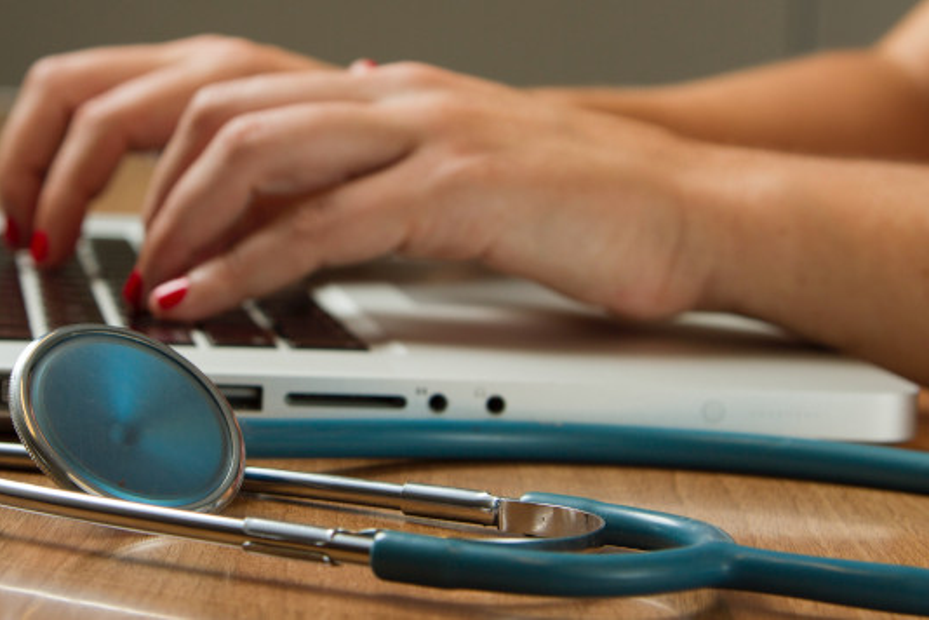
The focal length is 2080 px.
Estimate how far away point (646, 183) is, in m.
0.499
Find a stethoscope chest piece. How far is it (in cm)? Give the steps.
Pixel: (126, 420)
Edges: (14, 368), (242, 476)
Size in the image = sqrt((242 - 14)^2 + (476 - 368)^2) = 252 px
Actual size ≈ 4.5 cm
Distance from the camera = focal length * actual size / size in the image = 2080 * 4.5 / 252 = 37.1 cm
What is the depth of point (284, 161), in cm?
49.3
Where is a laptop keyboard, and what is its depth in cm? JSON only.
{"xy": [80, 303], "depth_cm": 51.5}
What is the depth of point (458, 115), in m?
0.505
